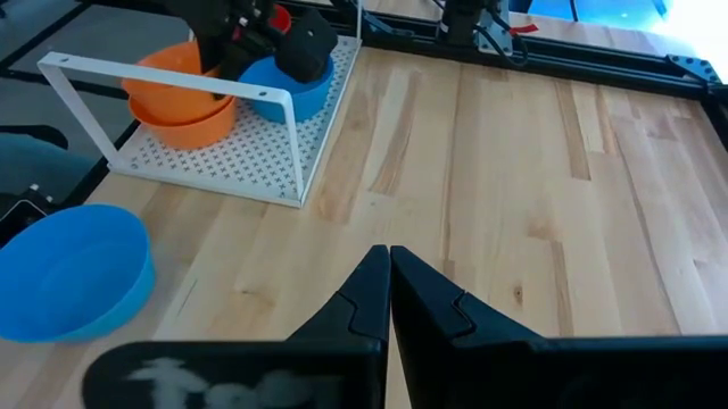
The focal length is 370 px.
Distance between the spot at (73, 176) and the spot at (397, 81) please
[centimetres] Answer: around 41.4 centimetres
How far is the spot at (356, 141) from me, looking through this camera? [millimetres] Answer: around 454 millimetres
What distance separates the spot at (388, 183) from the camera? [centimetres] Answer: around 41.7 centimetres
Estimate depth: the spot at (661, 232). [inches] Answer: around 15.5 inches
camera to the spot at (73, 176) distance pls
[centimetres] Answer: around 39.7 centimetres
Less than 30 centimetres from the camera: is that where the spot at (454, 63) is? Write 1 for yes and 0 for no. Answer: 0
